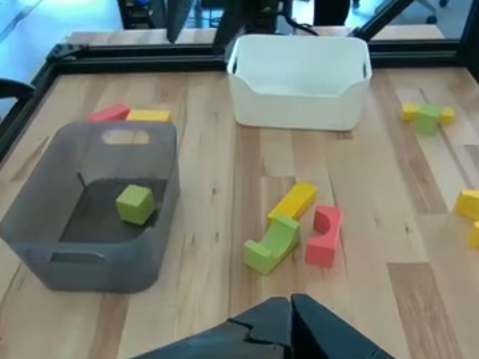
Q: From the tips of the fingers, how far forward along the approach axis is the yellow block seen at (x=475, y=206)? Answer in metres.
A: 0.369 m.
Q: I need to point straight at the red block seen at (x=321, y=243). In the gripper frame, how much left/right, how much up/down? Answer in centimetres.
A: 6.3 cm to the right, 9.8 cm down.
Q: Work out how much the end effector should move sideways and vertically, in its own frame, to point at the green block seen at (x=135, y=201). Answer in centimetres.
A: 13.6 cm to the left, 6.8 cm down.
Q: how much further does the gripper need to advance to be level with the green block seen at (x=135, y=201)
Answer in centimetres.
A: 36.5 cm.
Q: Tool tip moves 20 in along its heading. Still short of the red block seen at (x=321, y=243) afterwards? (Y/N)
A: N.
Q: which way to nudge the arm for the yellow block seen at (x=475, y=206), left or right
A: Right.
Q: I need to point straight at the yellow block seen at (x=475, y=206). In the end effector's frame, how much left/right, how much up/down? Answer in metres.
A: 0.244 m to the right, 0.075 m down.
